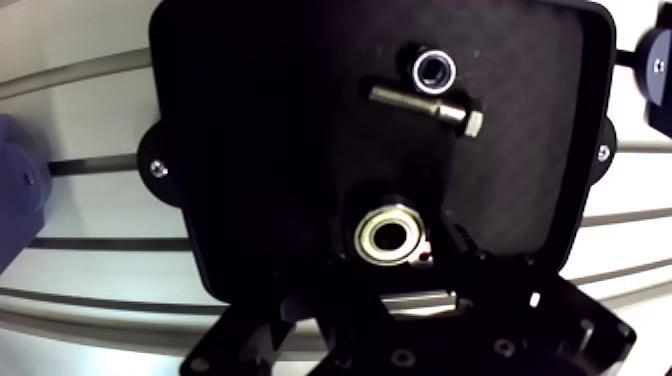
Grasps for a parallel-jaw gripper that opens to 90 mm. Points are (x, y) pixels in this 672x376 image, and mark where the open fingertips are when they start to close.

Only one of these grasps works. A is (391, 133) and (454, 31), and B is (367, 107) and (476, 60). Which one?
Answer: A

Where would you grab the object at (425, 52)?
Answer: [[409, 135], [452, 26]]

